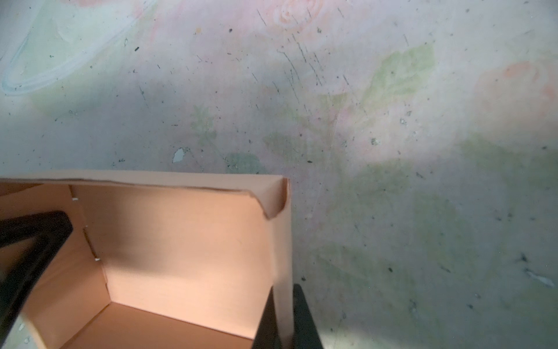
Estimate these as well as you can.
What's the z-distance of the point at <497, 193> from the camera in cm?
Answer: 10.6 cm
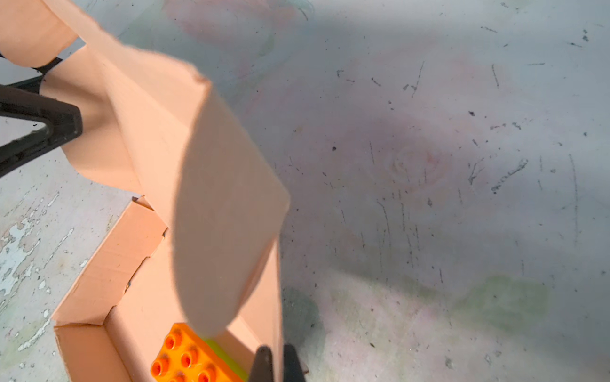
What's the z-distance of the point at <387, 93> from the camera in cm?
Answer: 25.2 cm
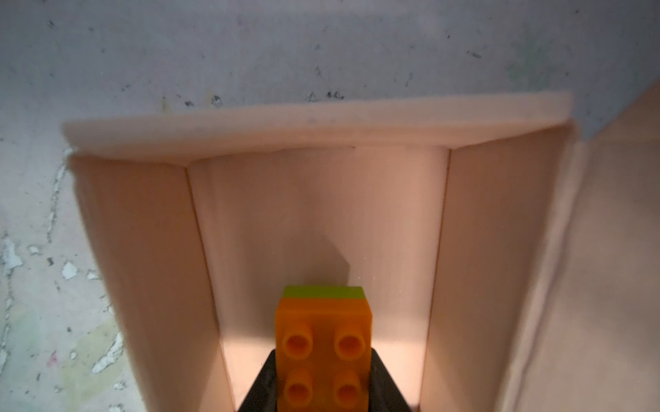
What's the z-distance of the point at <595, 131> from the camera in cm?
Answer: 10.5 cm
